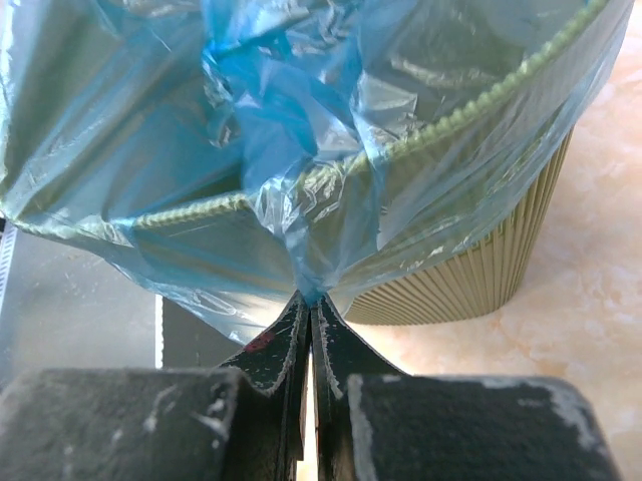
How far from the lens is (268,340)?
9.3 centimetres

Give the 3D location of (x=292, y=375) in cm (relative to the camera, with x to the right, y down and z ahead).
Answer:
(-0.5, 2.4, 7.3)

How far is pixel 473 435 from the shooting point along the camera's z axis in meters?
0.03

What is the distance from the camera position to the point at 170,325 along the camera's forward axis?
0.48 metres

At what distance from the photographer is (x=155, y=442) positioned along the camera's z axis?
0.03 meters

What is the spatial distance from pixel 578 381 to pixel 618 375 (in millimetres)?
27

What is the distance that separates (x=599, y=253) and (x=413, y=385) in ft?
1.19

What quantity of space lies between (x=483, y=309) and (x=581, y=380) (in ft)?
0.28

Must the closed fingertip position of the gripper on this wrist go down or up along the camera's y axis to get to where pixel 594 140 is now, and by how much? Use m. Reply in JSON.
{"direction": "up", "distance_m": 0.114}

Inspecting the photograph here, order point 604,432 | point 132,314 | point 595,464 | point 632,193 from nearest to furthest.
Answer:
point 595,464 → point 604,432 → point 632,193 → point 132,314

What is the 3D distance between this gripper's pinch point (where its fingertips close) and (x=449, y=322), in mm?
240

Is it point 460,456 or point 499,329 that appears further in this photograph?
point 499,329

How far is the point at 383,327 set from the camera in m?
0.38

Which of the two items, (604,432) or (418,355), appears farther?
(418,355)

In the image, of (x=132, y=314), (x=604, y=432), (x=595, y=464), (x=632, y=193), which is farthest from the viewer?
(x=132, y=314)

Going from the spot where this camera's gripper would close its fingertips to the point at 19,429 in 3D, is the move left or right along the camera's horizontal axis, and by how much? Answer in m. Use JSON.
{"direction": "left", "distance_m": 0.020}

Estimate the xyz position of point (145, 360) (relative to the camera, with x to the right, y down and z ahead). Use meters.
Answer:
(-0.214, 0.143, 0.478)

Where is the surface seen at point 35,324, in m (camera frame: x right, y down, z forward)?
(-0.436, 0.123, 0.594)

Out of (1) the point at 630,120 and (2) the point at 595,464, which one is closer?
(2) the point at 595,464

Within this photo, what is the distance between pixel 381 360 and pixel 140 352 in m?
0.48

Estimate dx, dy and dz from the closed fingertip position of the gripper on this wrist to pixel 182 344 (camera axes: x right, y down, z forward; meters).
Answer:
(-0.160, 0.099, 0.314)

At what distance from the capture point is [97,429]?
0.03 meters

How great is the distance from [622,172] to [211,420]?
0.41m

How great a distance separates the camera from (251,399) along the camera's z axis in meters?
0.04

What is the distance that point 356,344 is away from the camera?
9.2 centimetres

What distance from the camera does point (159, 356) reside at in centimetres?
47.1
